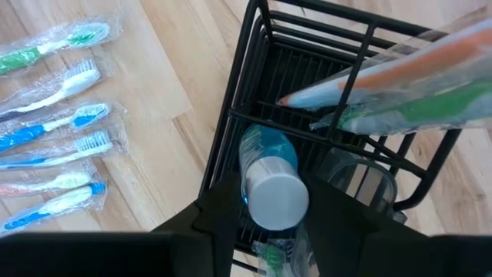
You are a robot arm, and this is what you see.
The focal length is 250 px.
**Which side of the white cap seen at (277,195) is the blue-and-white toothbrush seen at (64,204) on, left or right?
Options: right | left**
left

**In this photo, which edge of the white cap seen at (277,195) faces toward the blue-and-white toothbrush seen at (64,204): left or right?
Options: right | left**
left

